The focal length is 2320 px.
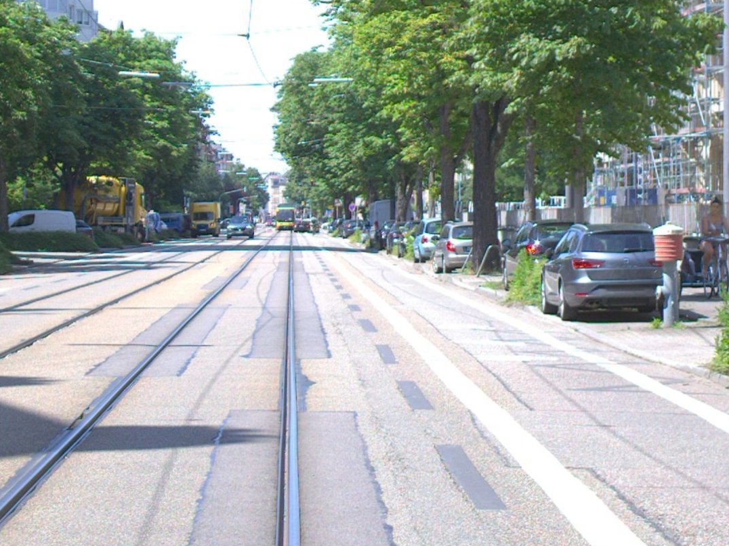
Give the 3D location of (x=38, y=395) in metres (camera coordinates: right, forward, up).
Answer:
(-2.63, 18.69, -0.98)

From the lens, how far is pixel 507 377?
21374mm

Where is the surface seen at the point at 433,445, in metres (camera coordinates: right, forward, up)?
(0.44, 14.99, -1.10)

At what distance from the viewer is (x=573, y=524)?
1153 cm

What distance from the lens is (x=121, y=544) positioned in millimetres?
10496

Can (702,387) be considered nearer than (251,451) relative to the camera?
No

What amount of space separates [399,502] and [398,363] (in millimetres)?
10833

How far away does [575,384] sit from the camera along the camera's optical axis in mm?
20533

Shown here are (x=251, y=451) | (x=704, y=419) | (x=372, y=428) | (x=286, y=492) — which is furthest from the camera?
(x=704, y=419)

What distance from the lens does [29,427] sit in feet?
52.9

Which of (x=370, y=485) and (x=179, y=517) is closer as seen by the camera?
(x=179, y=517)

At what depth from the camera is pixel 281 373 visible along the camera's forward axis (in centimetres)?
2120

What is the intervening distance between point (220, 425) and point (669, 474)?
12.7 ft

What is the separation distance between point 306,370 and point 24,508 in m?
10.5

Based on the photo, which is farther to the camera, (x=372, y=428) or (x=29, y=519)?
(x=372, y=428)

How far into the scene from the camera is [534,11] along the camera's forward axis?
3996cm

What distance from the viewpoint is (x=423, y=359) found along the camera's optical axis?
23469 millimetres

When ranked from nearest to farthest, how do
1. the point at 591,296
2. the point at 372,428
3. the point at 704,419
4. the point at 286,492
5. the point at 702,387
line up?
the point at 286,492 → the point at 372,428 → the point at 704,419 → the point at 702,387 → the point at 591,296

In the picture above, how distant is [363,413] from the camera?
57.3 ft

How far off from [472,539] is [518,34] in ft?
98.4

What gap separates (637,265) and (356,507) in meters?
22.2

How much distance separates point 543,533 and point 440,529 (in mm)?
515

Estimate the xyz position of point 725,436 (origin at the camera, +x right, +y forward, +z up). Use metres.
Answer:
(2.58, 16.67, -1.16)
